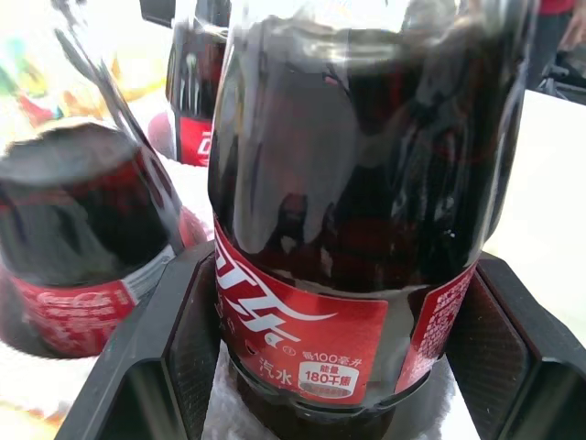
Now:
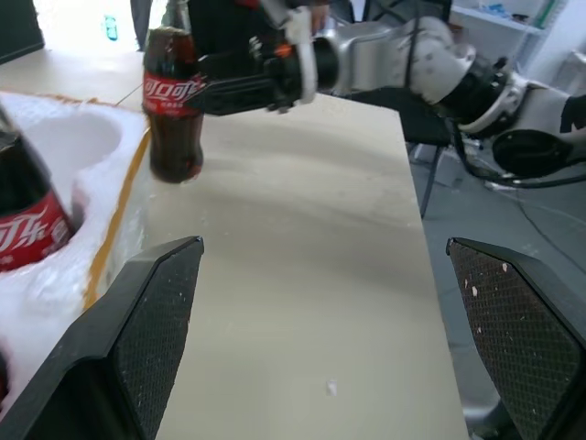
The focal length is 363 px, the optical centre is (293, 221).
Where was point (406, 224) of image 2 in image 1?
out of view
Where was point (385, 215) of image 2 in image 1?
out of view
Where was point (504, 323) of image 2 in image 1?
on the gripper
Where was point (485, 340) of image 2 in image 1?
on the gripper
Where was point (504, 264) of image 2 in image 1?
on the gripper
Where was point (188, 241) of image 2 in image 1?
on the gripper
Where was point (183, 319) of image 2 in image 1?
on the gripper
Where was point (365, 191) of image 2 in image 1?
out of view
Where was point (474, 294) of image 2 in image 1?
on the gripper
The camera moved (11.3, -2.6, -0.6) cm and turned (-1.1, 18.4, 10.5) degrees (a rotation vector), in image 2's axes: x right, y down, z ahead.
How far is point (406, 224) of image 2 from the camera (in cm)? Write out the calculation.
In image 1: out of view, so can't triangulate
Depth ≈ 39.9 cm
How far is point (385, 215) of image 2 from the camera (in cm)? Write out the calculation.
In image 1: out of view, so can't triangulate
Depth ≈ 40.4 cm
